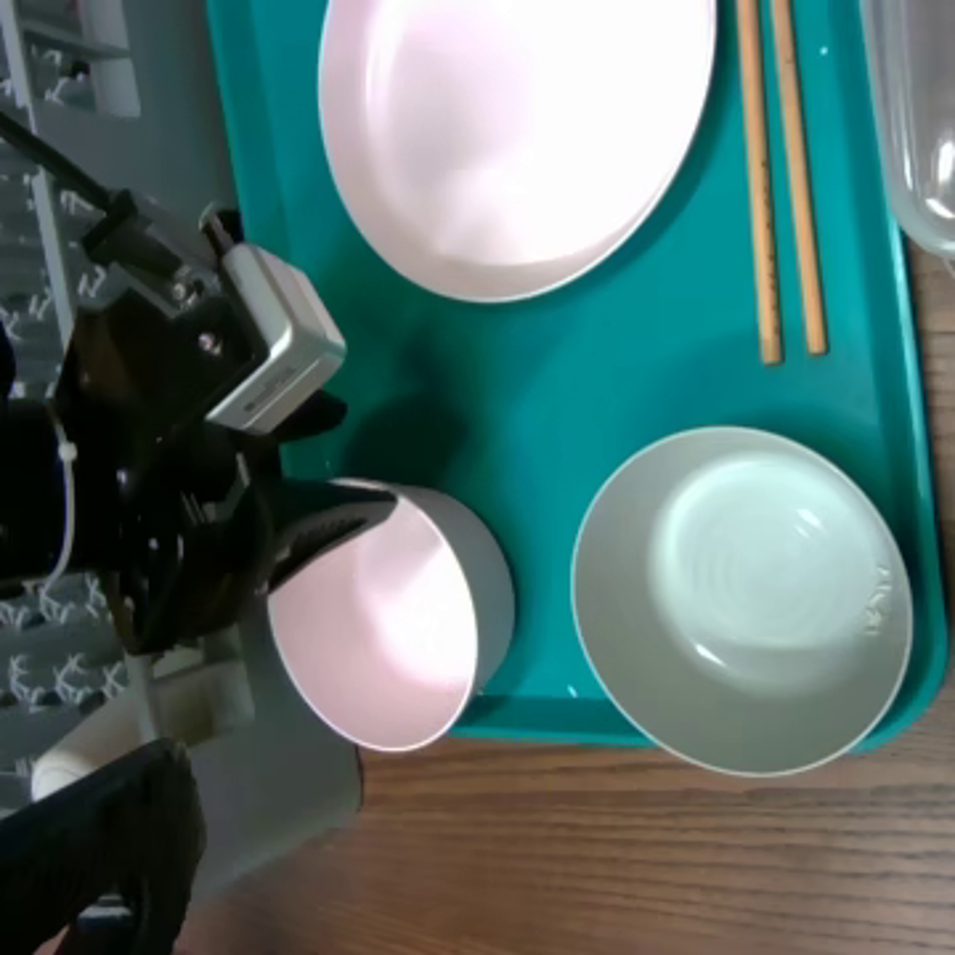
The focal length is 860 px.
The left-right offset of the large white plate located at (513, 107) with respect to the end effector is 0.041 meters left.
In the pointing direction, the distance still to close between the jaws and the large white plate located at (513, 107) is 0.315 meters.
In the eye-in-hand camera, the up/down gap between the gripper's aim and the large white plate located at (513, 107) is 0.062 meters up.
